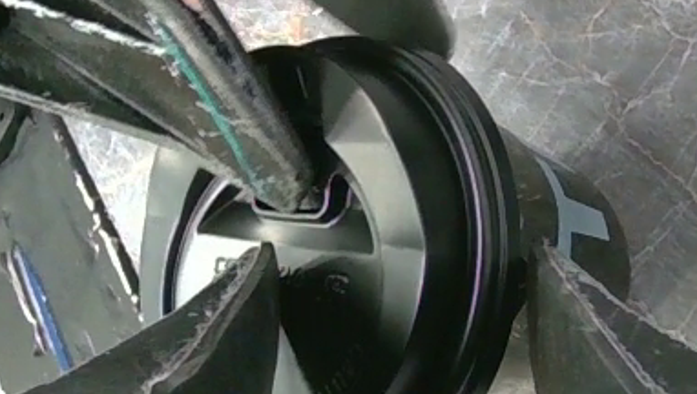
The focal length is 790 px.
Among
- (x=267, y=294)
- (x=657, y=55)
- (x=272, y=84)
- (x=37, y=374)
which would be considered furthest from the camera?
(x=37, y=374)

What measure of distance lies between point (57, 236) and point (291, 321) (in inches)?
12.12

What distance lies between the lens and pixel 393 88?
0.14 meters

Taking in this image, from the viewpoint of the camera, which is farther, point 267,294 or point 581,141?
point 581,141

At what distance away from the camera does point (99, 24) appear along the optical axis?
5.53 inches

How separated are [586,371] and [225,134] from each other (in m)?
0.08

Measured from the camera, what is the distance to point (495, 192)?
0.437 ft

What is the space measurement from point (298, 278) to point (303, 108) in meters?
0.03

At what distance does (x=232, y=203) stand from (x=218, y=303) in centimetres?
5.3

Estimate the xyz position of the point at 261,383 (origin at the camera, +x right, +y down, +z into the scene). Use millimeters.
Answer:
(-13, 28, 120)

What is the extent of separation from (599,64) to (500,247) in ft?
0.36

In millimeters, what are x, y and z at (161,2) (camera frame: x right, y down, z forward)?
(-30, -32, 130)

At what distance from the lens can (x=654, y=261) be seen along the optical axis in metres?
0.20

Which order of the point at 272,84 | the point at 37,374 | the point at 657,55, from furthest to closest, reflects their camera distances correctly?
the point at 37,374, the point at 657,55, the point at 272,84

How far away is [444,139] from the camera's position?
0.14 metres

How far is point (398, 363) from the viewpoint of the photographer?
0.13 meters

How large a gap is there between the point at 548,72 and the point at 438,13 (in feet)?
0.23

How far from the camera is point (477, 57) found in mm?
252

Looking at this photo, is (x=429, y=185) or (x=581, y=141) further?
(x=581, y=141)

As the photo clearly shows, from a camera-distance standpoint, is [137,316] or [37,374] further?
[37,374]

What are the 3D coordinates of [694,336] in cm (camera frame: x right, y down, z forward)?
(8.8, 3.5, 19.4)

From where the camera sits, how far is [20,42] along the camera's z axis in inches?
6.36

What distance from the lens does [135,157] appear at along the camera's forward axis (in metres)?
0.38
